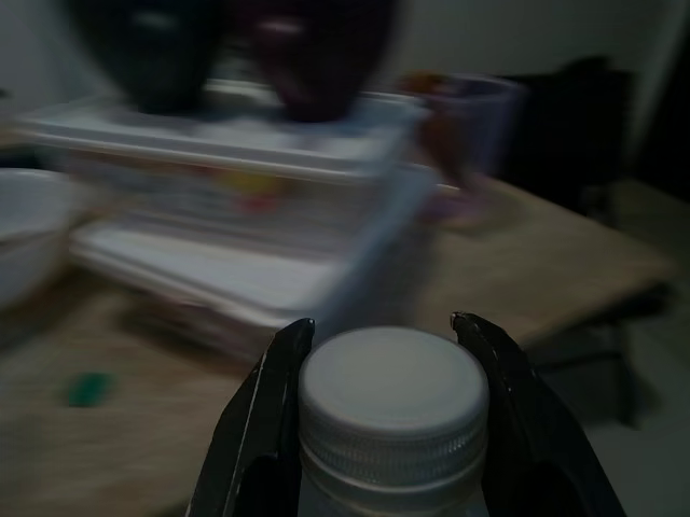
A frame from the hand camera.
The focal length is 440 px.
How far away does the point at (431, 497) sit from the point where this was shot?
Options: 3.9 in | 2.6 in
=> 2.6 in
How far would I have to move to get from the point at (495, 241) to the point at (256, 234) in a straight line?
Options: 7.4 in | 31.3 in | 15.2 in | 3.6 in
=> 7.4 in
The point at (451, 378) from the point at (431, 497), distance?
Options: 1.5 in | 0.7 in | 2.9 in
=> 0.7 in
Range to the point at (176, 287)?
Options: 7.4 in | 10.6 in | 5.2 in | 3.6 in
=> 7.4 in
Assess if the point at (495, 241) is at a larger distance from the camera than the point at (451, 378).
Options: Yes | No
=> Yes
